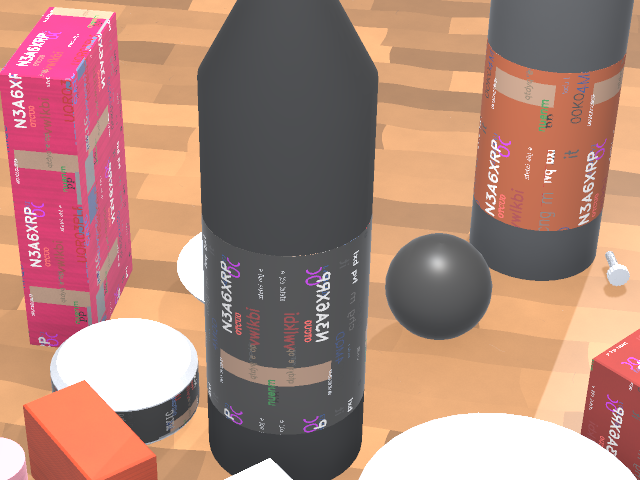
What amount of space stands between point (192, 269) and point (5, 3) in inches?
19.42

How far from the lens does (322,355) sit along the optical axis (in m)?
0.737

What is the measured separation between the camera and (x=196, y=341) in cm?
89.3

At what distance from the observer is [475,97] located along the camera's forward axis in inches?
46.28

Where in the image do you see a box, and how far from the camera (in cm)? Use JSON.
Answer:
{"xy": [68, 171], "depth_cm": 81.2}

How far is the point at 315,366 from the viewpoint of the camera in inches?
29.12

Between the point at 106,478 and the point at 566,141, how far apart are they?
368 millimetres

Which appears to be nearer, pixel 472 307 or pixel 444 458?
pixel 444 458

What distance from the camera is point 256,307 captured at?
0.718 m

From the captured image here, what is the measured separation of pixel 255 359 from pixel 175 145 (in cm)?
39.5

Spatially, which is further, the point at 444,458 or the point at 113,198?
the point at 113,198

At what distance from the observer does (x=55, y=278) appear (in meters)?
0.855

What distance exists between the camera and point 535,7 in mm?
853

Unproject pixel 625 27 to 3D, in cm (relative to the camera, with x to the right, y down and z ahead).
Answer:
(18.8, -13.1, 87.5)

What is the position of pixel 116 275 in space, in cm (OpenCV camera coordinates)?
(-13.1, 2.3, 91.6)

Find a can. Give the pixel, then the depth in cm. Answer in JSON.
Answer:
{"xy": [134, 373], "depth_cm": 81.0}

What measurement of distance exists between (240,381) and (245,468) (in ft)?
0.198

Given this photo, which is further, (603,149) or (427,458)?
(603,149)

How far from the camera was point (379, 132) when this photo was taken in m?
1.123
